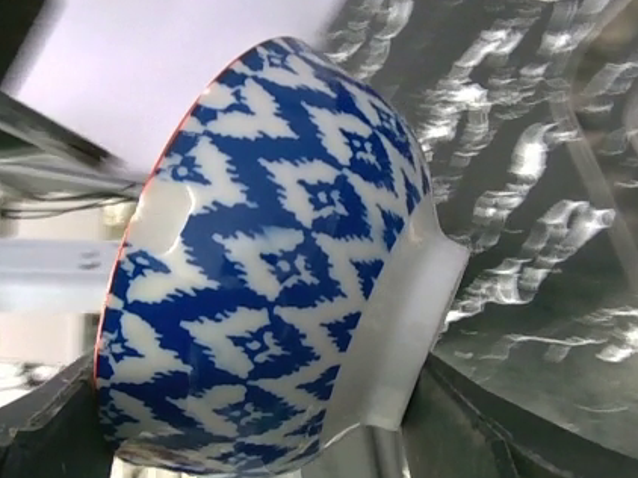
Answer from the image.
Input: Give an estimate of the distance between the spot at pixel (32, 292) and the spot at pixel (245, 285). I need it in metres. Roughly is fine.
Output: Estimated: 0.39 meters.
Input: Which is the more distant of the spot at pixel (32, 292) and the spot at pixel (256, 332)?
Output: The farther one is the spot at pixel (32, 292).
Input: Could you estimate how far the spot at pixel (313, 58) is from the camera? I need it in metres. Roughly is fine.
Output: The depth is 0.14 meters.
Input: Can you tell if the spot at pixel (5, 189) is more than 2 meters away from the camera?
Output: No.
